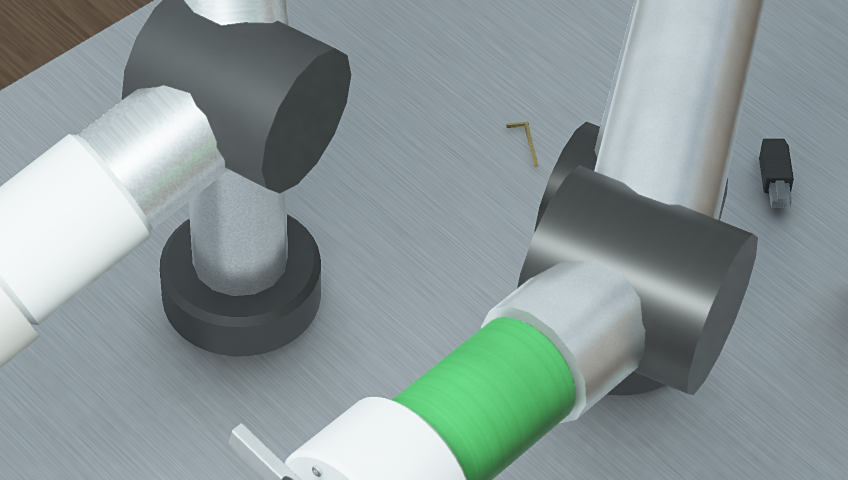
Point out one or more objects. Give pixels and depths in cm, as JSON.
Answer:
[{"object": "plug", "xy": [776, 171], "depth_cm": 149.4}]

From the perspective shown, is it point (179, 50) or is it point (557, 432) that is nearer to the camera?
point (179, 50)

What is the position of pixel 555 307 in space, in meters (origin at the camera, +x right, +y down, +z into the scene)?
(0.055, 0.028, 1.018)

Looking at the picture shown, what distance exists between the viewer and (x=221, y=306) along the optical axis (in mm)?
1388

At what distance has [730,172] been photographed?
1.512 m

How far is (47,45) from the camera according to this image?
285.4 centimetres

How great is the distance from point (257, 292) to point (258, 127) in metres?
0.339

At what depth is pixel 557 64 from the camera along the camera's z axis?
1.568 m

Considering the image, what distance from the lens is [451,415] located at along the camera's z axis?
3.213ft

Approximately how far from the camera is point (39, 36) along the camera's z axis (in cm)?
286.3

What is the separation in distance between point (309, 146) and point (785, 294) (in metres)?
0.439

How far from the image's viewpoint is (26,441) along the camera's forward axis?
4.482ft

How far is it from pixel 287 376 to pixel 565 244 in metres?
0.391

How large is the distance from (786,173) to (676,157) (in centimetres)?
43.5

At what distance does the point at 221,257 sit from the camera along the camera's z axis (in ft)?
4.493

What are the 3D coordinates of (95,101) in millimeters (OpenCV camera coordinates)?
(-206, -87, 1536)

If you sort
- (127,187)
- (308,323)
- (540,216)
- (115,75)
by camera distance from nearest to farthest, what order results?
(127,187), (540,216), (308,323), (115,75)

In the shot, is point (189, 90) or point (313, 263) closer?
point (189, 90)
